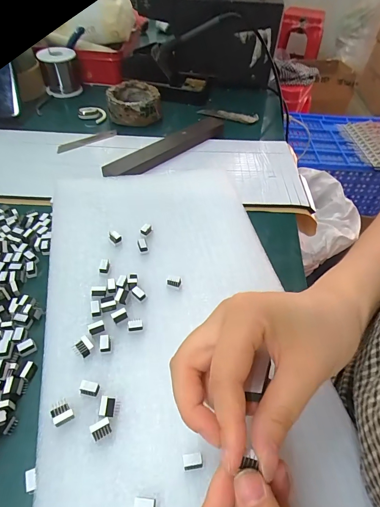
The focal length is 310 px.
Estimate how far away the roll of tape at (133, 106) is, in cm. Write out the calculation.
Opposite edges: (106, 102), (160, 102)
Real size ≈ 9.0 cm
Size in pixels = 160 − 106 = 54 px
Distance = focal length × real size / size in pixels = 310 × 9.0 / 54 = 51.7 cm
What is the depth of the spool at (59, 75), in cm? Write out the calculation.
Opposite edges: (54, 47), (65, 98)
Real size ≈ 9.3 cm
Size in pixels = √((65 − 54)² + (98 − 47)²) = 52 px
Distance = focal length × real size / size in pixels = 310 × 9.3 / 52 = 55.4 cm
